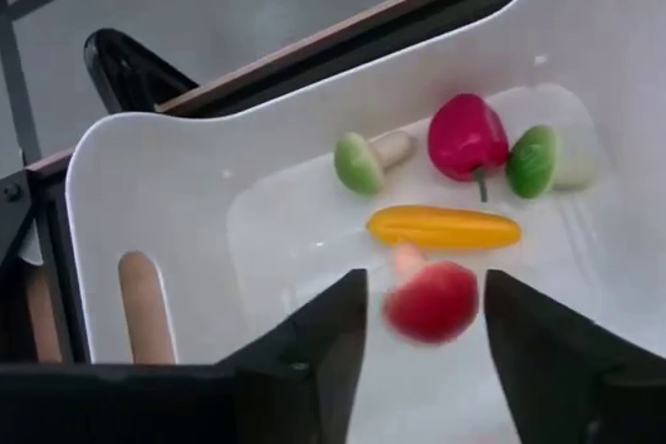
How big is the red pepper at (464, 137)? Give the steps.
Actual size ≈ 3.5 cm
Edges: (434, 116), (503, 164)
Size in pixels = √((503 − 434)² + (164 − 116)²) = 84 px
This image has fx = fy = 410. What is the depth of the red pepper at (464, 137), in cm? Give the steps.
Depth = focal length × actual size ÷ size in pixels = 410 × 3.5 ÷ 84 = 17.1 cm
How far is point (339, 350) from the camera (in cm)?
7.3
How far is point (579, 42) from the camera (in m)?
0.153
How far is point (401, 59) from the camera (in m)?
0.144
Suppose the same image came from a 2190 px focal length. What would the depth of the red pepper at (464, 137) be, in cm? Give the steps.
Depth = focal length × actual size ÷ size in pixels = 2190 × 3.5 ÷ 84 = 91.2 cm
